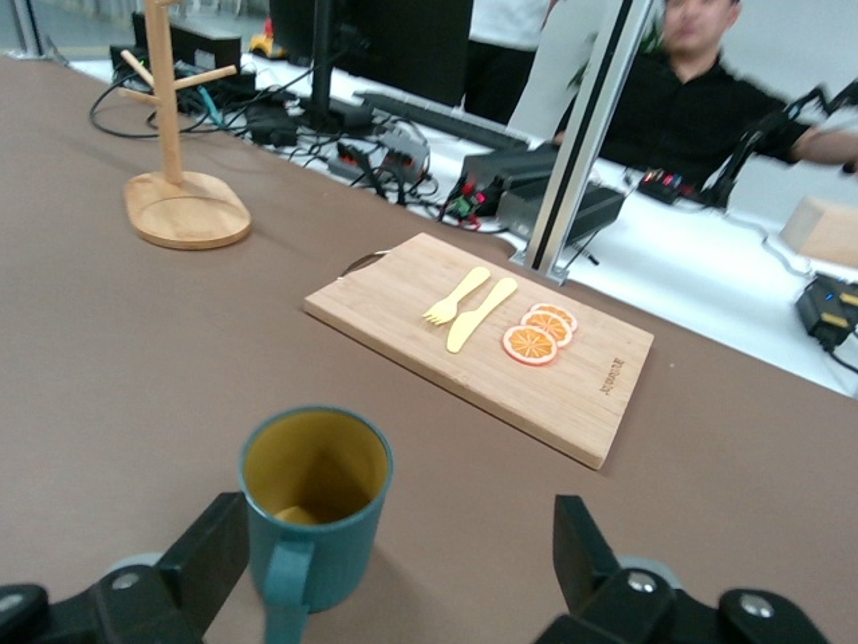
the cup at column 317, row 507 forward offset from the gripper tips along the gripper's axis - 19.1 centimeters
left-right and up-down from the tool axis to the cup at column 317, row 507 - 7.1 centimeters to the left and 8.0 centimeters down
